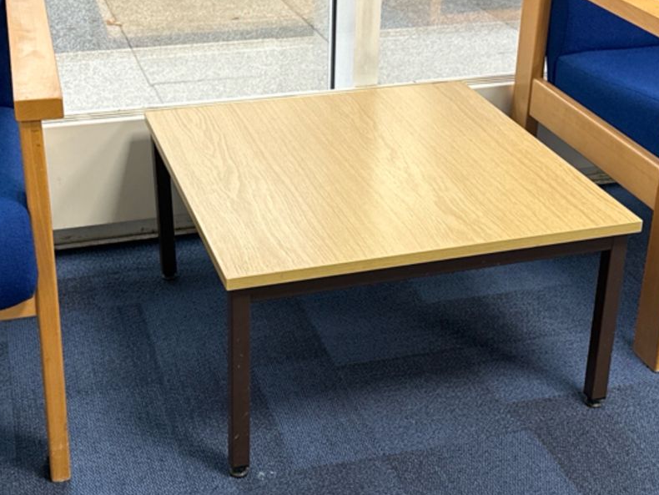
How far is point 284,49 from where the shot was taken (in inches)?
94.9

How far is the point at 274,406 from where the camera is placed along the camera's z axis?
1834 millimetres

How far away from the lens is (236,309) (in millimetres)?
1535

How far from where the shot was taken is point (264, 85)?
7.88ft

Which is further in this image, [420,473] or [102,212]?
[102,212]

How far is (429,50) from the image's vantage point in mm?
2507

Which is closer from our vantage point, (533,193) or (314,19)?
(533,193)

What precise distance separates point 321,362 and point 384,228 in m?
0.40

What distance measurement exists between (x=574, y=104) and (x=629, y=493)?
78 centimetres

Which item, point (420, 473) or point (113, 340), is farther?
point (113, 340)

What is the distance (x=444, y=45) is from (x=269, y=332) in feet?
2.87

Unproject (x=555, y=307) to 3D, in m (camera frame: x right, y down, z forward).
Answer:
(0.43, 0.11, 2.14)

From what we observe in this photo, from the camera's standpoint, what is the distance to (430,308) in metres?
2.12

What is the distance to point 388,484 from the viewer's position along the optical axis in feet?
5.48

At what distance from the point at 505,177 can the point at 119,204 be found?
83cm

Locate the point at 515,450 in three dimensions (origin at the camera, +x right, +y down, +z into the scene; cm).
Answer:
(29, 31, 175)

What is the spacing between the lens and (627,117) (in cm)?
194

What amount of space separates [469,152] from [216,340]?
0.56m

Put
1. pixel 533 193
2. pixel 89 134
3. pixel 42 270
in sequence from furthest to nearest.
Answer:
pixel 89 134 > pixel 533 193 > pixel 42 270

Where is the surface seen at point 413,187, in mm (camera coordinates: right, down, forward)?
(135, -98, 1773)

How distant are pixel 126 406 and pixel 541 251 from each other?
719mm

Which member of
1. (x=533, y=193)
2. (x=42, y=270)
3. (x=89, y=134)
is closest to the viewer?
(x=42, y=270)

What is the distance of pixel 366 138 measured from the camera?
6.40ft
